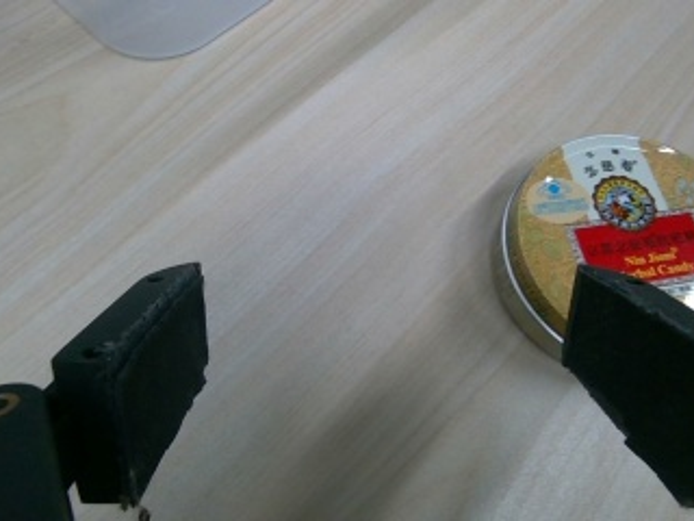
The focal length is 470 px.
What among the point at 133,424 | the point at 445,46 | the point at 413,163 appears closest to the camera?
the point at 133,424

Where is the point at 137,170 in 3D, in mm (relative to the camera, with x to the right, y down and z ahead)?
(-72, -31, 160)

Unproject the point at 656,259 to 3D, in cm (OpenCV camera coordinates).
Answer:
(8.4, 0.0, 12.7)

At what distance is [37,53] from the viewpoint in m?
0.177

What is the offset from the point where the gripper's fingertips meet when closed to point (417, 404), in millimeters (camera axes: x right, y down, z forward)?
(11, 34, 22)

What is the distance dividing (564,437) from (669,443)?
6.8cm

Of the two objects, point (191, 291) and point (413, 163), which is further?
point (413, 163)

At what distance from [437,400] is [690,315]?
0.250 ft

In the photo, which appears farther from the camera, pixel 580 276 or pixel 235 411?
pixel 235 411

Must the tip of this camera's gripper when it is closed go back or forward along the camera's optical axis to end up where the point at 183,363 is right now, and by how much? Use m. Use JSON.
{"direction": "back", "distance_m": 0.030}

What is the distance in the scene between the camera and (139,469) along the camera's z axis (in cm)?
6.8

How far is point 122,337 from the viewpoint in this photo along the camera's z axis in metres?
0.068

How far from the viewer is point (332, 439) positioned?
13.2cm

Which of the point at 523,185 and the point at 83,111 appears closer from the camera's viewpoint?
the point at 523,185

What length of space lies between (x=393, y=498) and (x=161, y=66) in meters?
0.168

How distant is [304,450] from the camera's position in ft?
0.428

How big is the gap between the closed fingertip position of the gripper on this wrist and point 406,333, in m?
0.034

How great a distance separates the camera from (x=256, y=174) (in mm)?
161

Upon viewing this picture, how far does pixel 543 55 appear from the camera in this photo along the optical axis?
0.185m

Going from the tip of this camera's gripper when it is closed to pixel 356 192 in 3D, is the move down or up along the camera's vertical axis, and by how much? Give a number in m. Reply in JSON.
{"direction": "up", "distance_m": 0.031}

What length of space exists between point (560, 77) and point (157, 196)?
0.156 meters

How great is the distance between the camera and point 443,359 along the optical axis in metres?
0.141

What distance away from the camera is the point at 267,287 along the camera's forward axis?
0.147 m

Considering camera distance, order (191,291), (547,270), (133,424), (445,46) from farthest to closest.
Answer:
(445,46)
(547,270)
(191,291)
(133,424)

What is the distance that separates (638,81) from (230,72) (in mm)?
157

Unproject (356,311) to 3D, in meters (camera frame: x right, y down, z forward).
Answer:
(0.003, 0.016, 0.145)
